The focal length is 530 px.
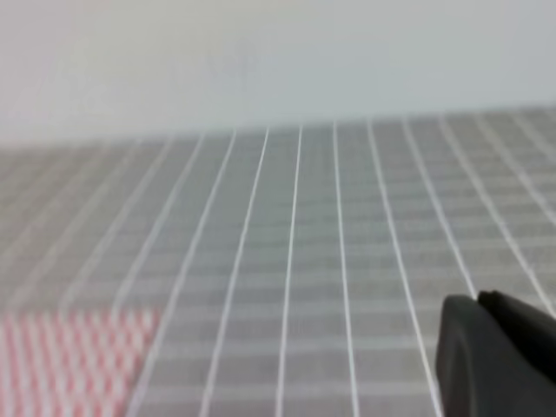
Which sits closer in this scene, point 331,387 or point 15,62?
point 331,387

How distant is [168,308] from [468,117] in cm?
51.1

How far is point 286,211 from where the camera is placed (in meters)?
0.545

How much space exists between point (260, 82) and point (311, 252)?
329 mm

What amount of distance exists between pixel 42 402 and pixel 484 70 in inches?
24.72

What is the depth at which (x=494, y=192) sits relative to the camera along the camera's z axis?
533 millimetres

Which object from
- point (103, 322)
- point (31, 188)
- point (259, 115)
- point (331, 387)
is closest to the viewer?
point (331, 387)

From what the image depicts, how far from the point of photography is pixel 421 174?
587 mm

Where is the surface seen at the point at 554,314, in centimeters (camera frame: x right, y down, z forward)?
(19.9, 6.3, 36.9)

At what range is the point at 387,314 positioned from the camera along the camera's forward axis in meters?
0.387

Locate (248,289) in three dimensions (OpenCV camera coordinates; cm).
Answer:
(-1.6, 5.4, 43.3)

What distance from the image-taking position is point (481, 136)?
2.162ft

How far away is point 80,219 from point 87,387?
26.8cm

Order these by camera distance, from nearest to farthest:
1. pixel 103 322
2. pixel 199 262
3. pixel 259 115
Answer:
pixel 103 322
pixel 199 262
pixel 259 115

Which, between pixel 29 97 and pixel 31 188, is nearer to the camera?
pixel 31 188

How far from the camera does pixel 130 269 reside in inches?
18.87

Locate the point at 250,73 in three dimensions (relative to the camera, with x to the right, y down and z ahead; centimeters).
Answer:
(-2.4, -20.1, 71.0)

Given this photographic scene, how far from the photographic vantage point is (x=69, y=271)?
19.24 inches

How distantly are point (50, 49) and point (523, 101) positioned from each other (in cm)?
63.2

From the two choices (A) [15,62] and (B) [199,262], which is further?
(A) [15,62]

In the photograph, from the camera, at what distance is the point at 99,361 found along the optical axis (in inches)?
14.78

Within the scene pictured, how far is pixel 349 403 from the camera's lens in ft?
1.046

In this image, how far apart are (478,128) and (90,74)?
0.521 metres
